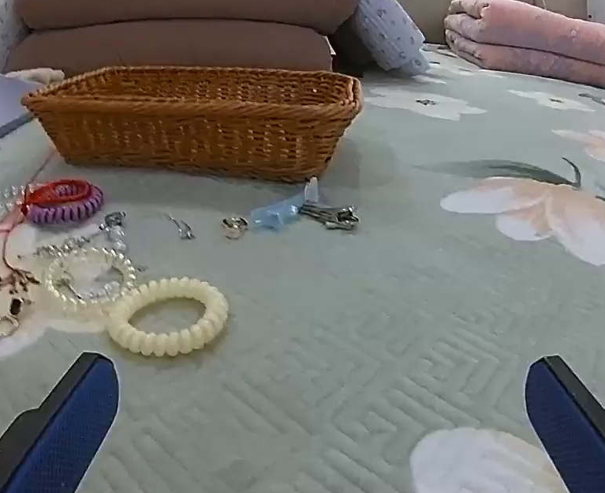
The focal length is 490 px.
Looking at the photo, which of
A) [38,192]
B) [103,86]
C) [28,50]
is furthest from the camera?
[28,50]

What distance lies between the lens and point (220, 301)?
22.0 centimetres

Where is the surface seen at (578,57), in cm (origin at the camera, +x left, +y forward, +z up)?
(-84.4, 122.9, 57.2)

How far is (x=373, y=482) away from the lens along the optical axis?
14.8cm

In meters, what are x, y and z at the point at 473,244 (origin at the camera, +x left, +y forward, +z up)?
(-0.108, 0.294, 0.001)

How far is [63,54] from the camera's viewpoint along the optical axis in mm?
746

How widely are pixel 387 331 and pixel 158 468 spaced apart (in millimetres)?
118

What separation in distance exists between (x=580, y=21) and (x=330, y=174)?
135.8cm

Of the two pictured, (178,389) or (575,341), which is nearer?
(178,389)

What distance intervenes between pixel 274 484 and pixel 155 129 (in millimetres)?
291

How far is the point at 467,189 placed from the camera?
1.243ft

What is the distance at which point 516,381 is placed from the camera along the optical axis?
188 millimetres

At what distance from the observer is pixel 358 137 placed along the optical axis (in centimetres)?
49.3

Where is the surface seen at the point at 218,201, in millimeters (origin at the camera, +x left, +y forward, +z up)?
(60, 338, 32)

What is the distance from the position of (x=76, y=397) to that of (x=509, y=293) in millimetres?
225

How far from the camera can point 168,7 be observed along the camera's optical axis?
0.744 m

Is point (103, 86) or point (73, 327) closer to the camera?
point (73, 327)

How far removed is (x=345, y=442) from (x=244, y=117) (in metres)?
0.244

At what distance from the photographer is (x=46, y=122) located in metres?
0.356

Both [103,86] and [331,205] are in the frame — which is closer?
[331,205]

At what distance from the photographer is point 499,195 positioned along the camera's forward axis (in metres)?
0.370

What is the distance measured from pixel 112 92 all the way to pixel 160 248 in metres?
0.306

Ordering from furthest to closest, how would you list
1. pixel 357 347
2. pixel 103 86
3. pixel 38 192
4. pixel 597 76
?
1. pixel 597 76
2. pixel 103 86
3. pixel 38 192
4. pixel 357 347
